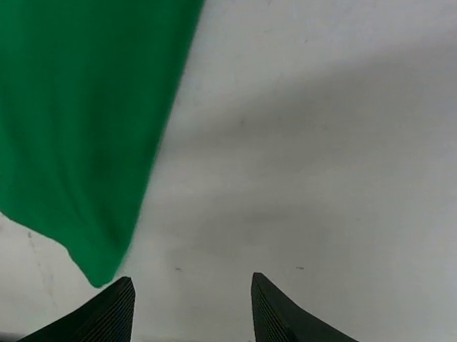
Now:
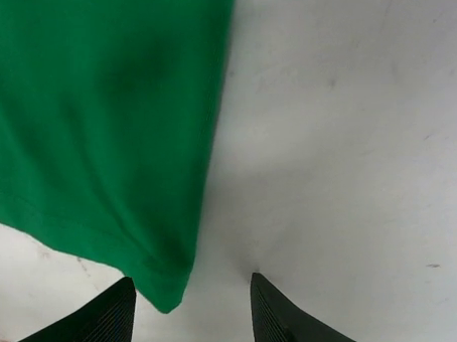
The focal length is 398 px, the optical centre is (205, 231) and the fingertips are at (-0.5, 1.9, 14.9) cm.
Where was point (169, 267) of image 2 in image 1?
[108, 246]
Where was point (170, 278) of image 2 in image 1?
[107, 257]
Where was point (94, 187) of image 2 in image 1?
[58, 171]
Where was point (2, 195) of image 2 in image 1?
out of view
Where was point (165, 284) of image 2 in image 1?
[102, 261]
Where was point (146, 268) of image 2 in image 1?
[89, 245]
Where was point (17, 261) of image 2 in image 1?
out of view
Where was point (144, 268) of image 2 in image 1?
[87, 245]
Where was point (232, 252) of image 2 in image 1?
[158, 239]
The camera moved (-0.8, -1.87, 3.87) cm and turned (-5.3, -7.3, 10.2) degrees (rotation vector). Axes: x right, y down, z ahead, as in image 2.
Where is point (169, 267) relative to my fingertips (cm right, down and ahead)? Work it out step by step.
In image 1: (108, 246)
Lens distortion: small
Corrected for the turn = (108, 246) rotated by (5.3, 7.3, -10.2) degrees = (161, 221)
Parallax in y = 221 − 267 = -46 px
Pixels from centre = 221 − 231 = -10 px
Depth = (focal length × move down − pixels from centre × move ahead) ÷ parallax = (398 × (-1.87) − (-10) × 3.87) ÷ (-46) = (-744.26 − (-38.7)) ÷ (-46) = -705.56 ÷ (-46) = 15.3 cm
Right of the camera = (x − centre x) × depth ÷ focal length = (169 − 205) × 15.3 ÷ 398 = -1.4 cm
Down from the camera = (y − centre y) × depth ÷ focal length = (267 − 231) × 15.3 ÷ 398 = 1.4 cm
Offset = (right, down, depth) − fingertips = (-1.4, 1.4, 15.3) − (-0.5, 1.9, 14.9) = (-0.9, -0.5, 0.4) cm
Would closing now pinch that exact spot? maybe
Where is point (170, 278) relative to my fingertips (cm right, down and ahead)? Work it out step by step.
In image 1: (107, 257)
Lens distortion: small
Corrected for the turn = (107, 257) rotated by (5.3, 7.3, -10.2) degrees = (162, 232)
Parallax in y = 232 − 278 = -46 px
Pixels from centre = 232 − 231 = 1 px
Depth = (focal length × move down − pixels from centre × move ahead) ÷ parallax = (398 × (-1.87) − 1 × 3.87) ÷ (-46) = (-744.26 − 3.87) ÷ (-46) = -748.13 ÷ (-46) = 16.3 cm
Right of the camera = (x − centre x) × depth ÷ focal length = (170 − 205) × 16.3 ÷ 398 = -1.4 cm
Down from the camera = (y − centre y) × depth ÷ focal length = (278 − 231) × 16.3 ÷ 398 = 1.9 cm
Offset = (right, down, depth) − fingertips = (-1.4, 1.9, 16.3) − (-0.5, 1.9, 14.9) = (-0.9, 0.0, 1.4) cm
Would closing now pinch that exact spot? maybe
